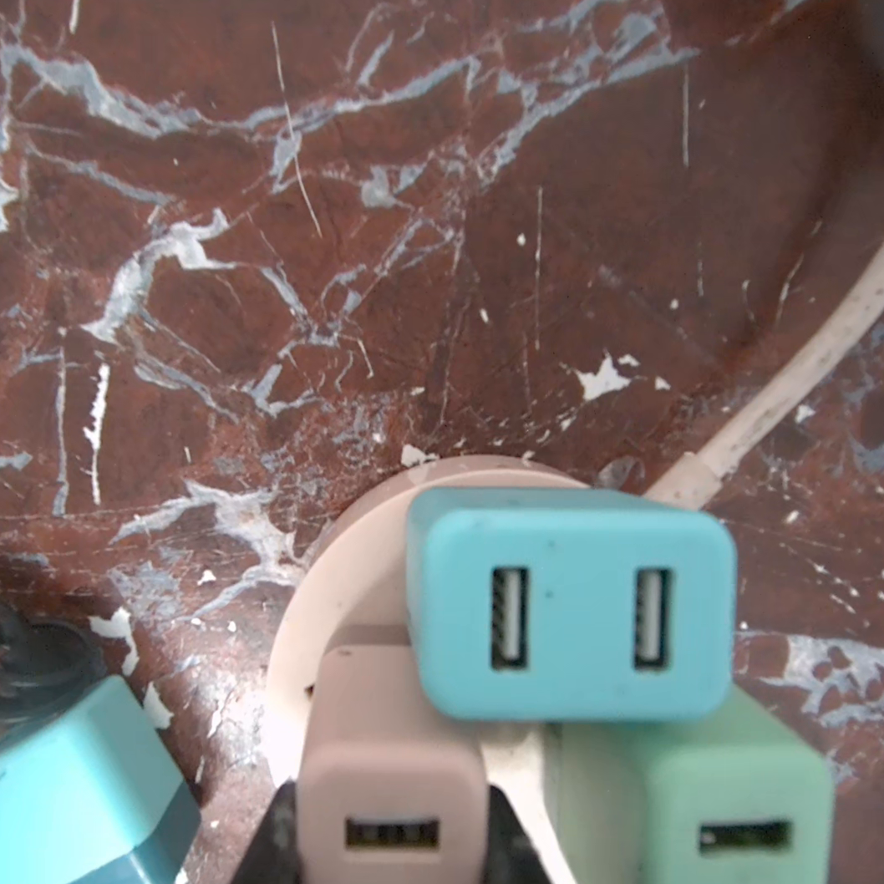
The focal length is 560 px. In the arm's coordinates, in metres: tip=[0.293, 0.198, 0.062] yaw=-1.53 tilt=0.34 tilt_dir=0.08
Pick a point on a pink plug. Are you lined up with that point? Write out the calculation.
Pink plug: pixel (392, 816)
Where the gripper would land: (388, 809)
Error right in the picture: about 0.000 m
Error up in the picture: about 0.009 m
Picture right, in the arm's axes = (cos(yaw), sin(yaw)) = (cos(-1.53), sin(-1.53)) = (0.041, -0.999)
Picture up, in the arm's axes = (-sin(yaw), cos(yaw)) = (0.999, 0.041)
Move = error right * picture right + error up * picture up = 0.000 * (0.041, -0.999) + 0.009 * (0.999, 0.041) = (0.009, 0.000) m
New position = tip + move = (0.293, 0.198) + (0.009, 0.000) = (0.302, 0.198) m
Length of the move = sqrt(0.009^2 + 0.000^2) = 0.009 m
Lined up (within 0.02 m)? 0.009 < 0.02, so yes
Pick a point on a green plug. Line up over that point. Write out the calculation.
Green plug: pixel (730, 833)
Where the gripper would land: (388, 809)
Error right in the picture: about 0.049 m
Error up in the picture: about 0.007 m (as if seen from straight overhead; perspective puts the point's pixel below the landing spot)
Picture right, in the arm's axes = (cos(yaw), sin(yaw)) = (cos(-1.53), sin(-1.53)) = (0.041, -0.999)
Picture up, in the arm's axes = (-sin(yaw), cos(yaw)) = (0.999, 0.041)
Move = error right * picture right + error up * picture up = 0.049 * (0.041, -0.999) + 0.007 * (0.999, 0.041) = (0.009, -0.049) m
New position = tip + move = (0.293, 0.198) + (0.009, -0.049) = (0.302, 0.149) m
Length of the move = sqrt(0.009^2 + (-0.049)^2) = 0.050 m
Lined up before moving (within 0.02 m)? 0.050 >= 0.02, so no
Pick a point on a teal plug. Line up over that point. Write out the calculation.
Teal plug: pixel (569, 599)
Where the gripper would land: (388, 809)
Error right in the picture: about 0.027 m
Error up in the picture: about 0.037 m
Picture right, in the arm's axes = (cos(yaw), sin(yaw)) = (cos(-1.53), sin(-1.53)) = (0.041, -0.999)
Picture up, in the arm's axes = (-sin(yaw), cos(yaw)) = (0.999, 0.041)
Move = error right * picture right + error up * picture up = 0.027 * (0.041, -0.999) + 0.037 * (0.999, 0.041) = (0.038, -0.025) m
New position = tip + move = (0.293, 0.198) + (0.038, -0.025) = (0.331, 0.173) m
Length of the move = sqrt(0.038^2 + (-0.025)^2) = 0.045 m
Lined up before moving (within 0.02 m)? 0.045 >= 0.02, so no
